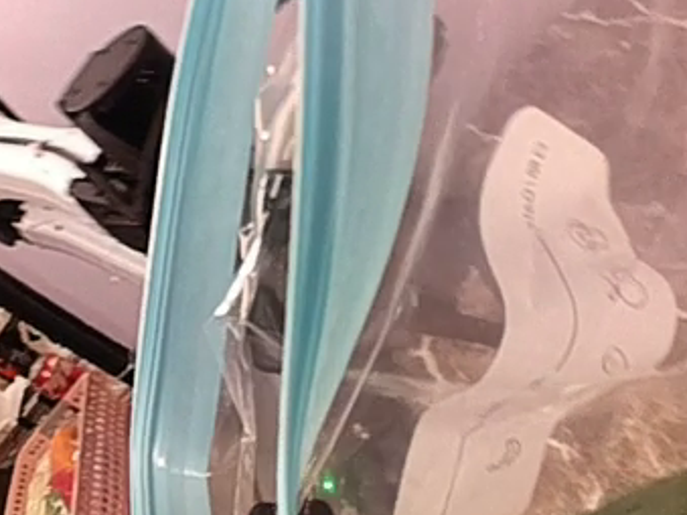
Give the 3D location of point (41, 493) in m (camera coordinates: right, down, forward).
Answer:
(-0.379, 0.312, 0.802)

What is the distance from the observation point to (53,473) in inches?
31.87

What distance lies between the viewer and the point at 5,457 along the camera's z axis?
1256 mm

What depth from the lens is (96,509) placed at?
71.9cm

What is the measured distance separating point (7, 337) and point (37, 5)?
0.799 metres

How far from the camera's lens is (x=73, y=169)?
42.0 centimetres

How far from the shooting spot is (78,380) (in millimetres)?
960

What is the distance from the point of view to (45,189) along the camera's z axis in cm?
43.4

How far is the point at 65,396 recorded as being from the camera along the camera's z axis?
36.36 inches

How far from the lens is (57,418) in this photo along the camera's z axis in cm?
91.5

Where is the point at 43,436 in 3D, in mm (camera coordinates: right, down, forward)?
(-426, 268, 918)

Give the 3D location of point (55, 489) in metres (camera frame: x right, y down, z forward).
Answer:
(-0.349, 0.296, 0.781)

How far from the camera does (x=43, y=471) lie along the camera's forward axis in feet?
2.745
